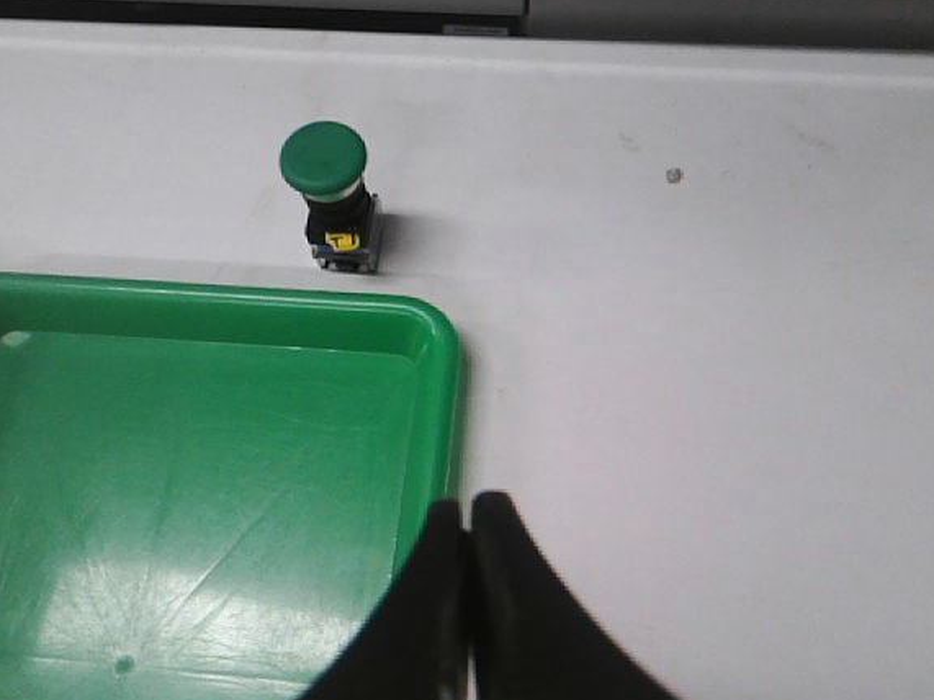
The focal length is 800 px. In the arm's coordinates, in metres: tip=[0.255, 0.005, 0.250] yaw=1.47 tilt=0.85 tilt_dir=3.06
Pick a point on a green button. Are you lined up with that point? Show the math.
Green button: pixel (324, 154)
Going straight down, the gripper lands at: (497, 695)
Offset right in the picture ≈ -0.066 m
Offset up in the picture ≈ 0.208 m
Picture right, in the arm's axes = (cos(yaw), sin(yaw)) = (cos(1.47), sin(1.47)) = (0.101, 0.995)
Picture up, in the arm's axes = (-sin(yaw), cos(yaw)) = (-0.995, 0.101)
Move = offset right * picture right + offset up * picture up = -0.066 * (0.101, 0.995) + 0.208 * (-0.995, 0.101) = (-0.214, -0.045) m
Target = tip + move = (0.255, 0.005) + (-0.214, -0.045) = (0.041, -0.040) m
Distance to move = sqrt((-0.214)^2 + (-0.045)^2) = 0.219 m
Lined up (within 0.02 m)? 0.219 >= 0.02, so no
